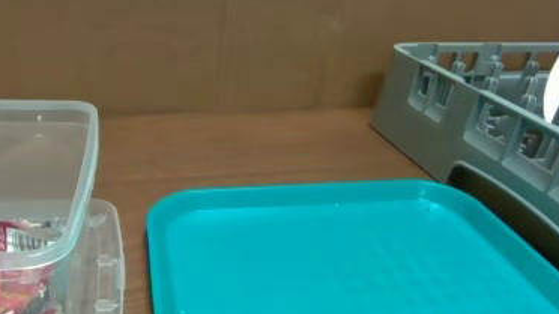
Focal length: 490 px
<question>Need to know the nearer one: the point at (x=53, y=253) or the point at (x=29, y=56). Reply in plain English.</question>
<answer>Should be the point at (x=53, y=253).</answer>
<question>From where the camera is, is the point at (x=117, y=135) the more distant one compared to the point at (x=532, y=233)?</question>
<answer>yes</answer>
<question>What's the depth to the point at (x=350, y=138) (millimeters)? Reply in plain English.</question>
<answer>The depth is 607 millimeters.</answer>
<question>What's the camera's distance to the point at (x=110, y=277) (millimeters)? Reply in plain English.</question>
<answer>Approximately 331 millimeters.</answer>
<question>Tell me how far into the scene the point at (x=531, y=280) sits, measured from the camera. Answer in millimeters. Reply in plain English.</question>
<answer>Roughly 396 millimeters.</answer>
